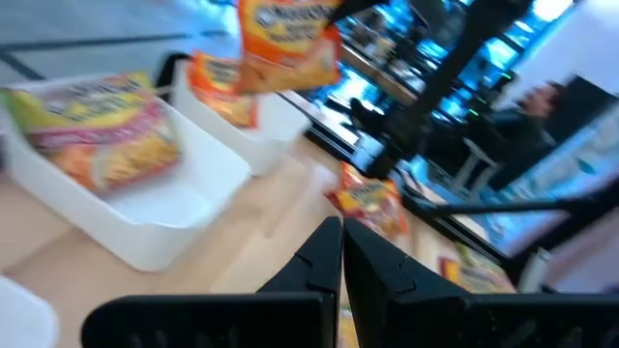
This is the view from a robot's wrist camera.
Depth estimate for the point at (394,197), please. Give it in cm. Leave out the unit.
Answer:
59.2
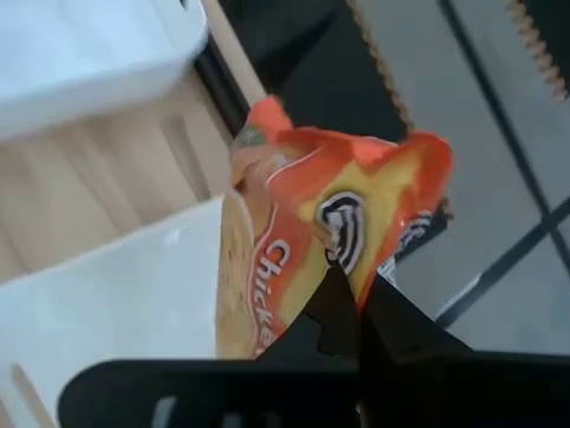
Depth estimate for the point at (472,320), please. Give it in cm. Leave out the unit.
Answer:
153.4
